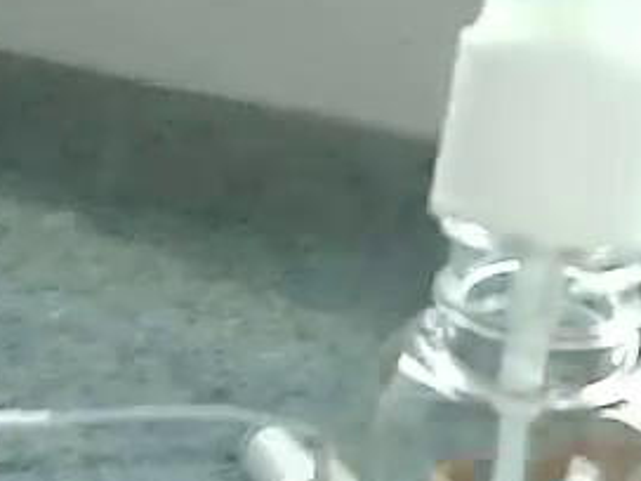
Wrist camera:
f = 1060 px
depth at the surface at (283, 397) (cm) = 34.9
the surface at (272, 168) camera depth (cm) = 46.2
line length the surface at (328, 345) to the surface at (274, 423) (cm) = 4.3
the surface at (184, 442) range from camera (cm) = 33.0
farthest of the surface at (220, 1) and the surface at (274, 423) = surface at (220, 1)
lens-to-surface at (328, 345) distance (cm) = 37.3
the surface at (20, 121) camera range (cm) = 47.4
